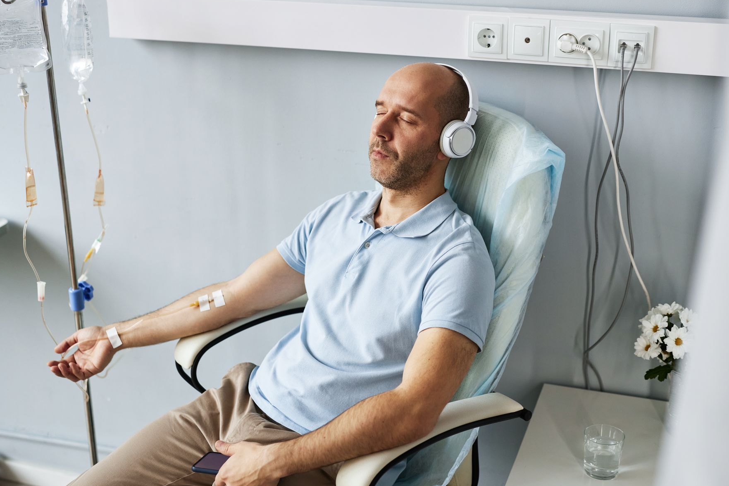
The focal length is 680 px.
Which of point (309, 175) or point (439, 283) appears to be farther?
point (309, 175)

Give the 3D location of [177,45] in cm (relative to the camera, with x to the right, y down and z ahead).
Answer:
(-48, -50, 174)

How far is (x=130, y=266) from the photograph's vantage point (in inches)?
77.8

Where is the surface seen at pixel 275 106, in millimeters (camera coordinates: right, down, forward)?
(-226, -346, 1731)

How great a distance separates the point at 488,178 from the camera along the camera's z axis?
145 centimetres

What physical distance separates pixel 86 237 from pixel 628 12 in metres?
1.55

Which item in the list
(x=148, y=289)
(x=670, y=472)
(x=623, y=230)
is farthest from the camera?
(x=148, y=289)

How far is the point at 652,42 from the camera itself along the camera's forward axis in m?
1.41

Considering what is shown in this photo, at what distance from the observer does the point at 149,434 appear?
147cm

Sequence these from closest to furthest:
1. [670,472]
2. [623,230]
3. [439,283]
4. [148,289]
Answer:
1. [670,472]
2. [439,283]
3. [623,230]
4. [148,289]

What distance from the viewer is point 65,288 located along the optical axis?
205cm

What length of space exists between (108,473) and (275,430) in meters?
0.34

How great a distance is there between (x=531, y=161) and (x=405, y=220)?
0.28m

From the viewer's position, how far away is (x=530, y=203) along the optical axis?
132cm

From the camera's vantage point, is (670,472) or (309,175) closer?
(670,472)

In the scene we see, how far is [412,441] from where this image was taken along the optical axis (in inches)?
45.9

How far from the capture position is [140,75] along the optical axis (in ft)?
5.83

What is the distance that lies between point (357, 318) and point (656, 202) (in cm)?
74

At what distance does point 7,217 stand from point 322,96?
1.03m

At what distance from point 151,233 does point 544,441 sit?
3.88 feet

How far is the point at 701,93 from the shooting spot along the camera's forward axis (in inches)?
57.1

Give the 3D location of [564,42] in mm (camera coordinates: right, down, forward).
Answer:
(425, -425, 1438)
